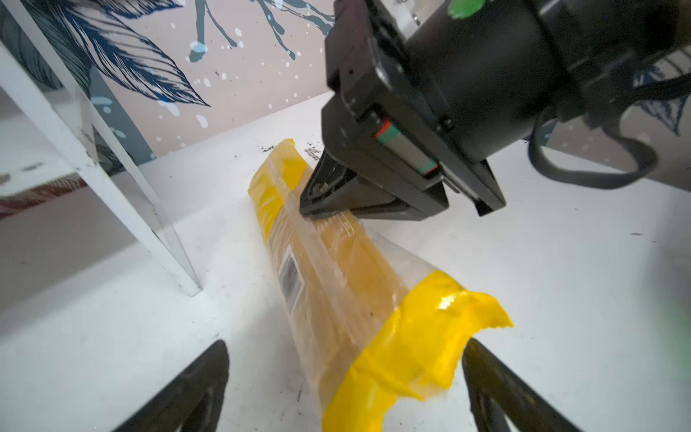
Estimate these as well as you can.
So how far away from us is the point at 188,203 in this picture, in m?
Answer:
0.37
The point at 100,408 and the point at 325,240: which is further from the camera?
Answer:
point at 100,408
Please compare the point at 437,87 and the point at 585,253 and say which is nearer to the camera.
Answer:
point at 437,87
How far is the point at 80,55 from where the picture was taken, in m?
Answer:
0.39
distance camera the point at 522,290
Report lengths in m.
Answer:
0.24
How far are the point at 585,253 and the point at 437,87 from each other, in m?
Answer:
0.31
